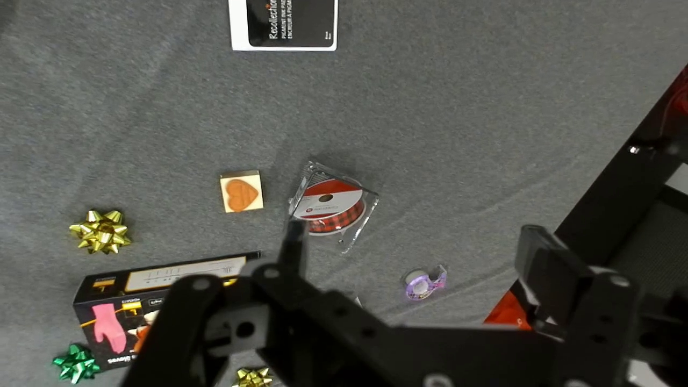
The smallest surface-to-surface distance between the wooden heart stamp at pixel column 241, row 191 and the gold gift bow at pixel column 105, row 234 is 5 inches.
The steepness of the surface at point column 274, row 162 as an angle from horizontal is 0 deg.
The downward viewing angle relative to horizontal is 59 deg.
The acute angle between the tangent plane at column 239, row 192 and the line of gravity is 86 deg.
